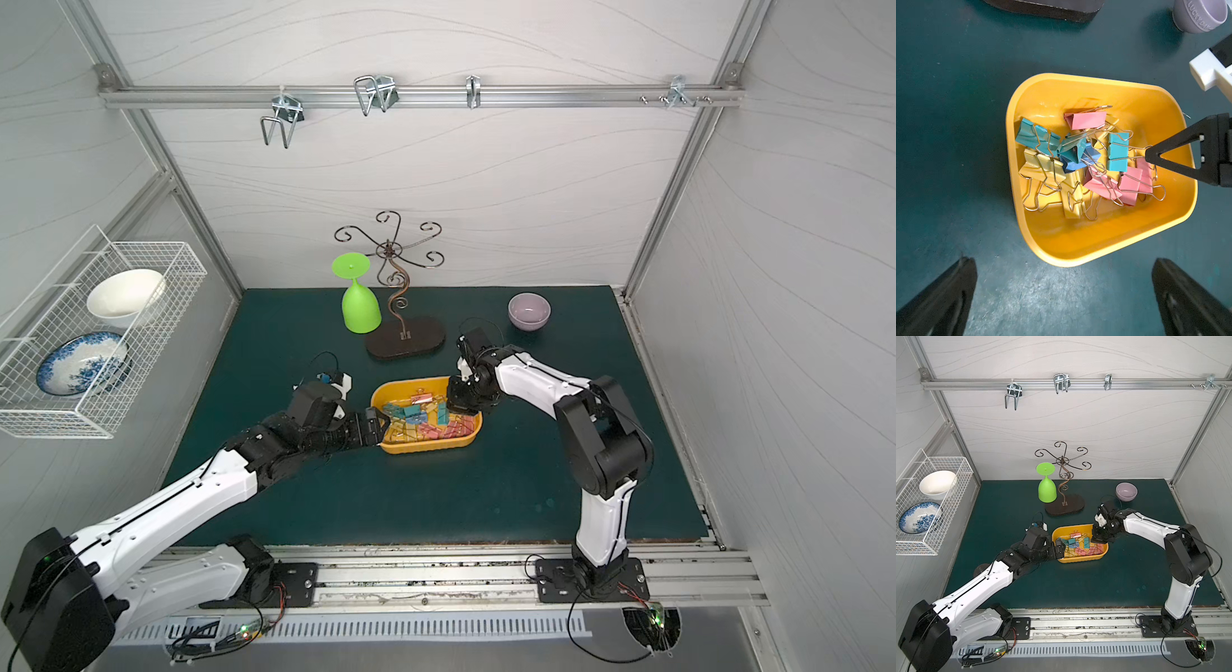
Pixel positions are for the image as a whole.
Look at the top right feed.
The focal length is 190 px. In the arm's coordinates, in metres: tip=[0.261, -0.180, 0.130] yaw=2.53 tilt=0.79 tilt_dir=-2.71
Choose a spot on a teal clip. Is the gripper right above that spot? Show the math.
Teal clip: at (1117, 151)
Where the gripper would land: (1032, 246)
Error right in the picture ≈ 0.130 m
Error up in the picture ≈ 0.094 m
Picture right, in the arm's axes = (cos(yaw), sin(yaw)) = (cos(2.53), sin(2.53)) = (-0.819, 0.574)
Picture up, in the arm's axes = (-sin(yaw), cos(yaw)) = (-0.574, -0.819)
Move = error right × picture right + error up × picture up = 0.130 × (-0.819, 0.574) + 0.094 × (-0.574, -0.819) = (-0.160, -0.002) m
Goal = tip + move = (0.261, -0.180) + (-0.160, -0.002) = (0.101, -0.182) m
Distance to move = √((-0.160)² + (-0.002)²) = 0.160 m
Lined up (within 0.02 m)? 0.160 ≥ 0.02, so no
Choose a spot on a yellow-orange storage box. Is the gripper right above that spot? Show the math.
Yellow-orange storage box: at (1090, 247)
Where the gripper would land: (1032, 246)
Error right in the picture ≈ 0.060 m
Error up in the picture ≈ -0.008 m
Picture right, in the arm's axes = (cos(yaw), sin(yaw)) = (cos(2.53), sin(2.53)) = (-0.819, 0.574)
Picture up, in the arm's axes = (-sin(yaw), cos(yaw)) = (-0.574, -0.819)
Move = error right × picture right + error up × picture up = 0.060 × (-0.819, 0.574) + (-0.008) × (-0.574, -0.819) = (-0.045, 0.041) m
Goal = tip + move = (0.261, -0.180) + (-0.045, 0.041) = (0.216, -0.139) m
Distance to move = √((-0.045)² + 0.041²) = 0.061 m
Lined up (within 0.02 m)? 0.061 ≥ 0.02, so no
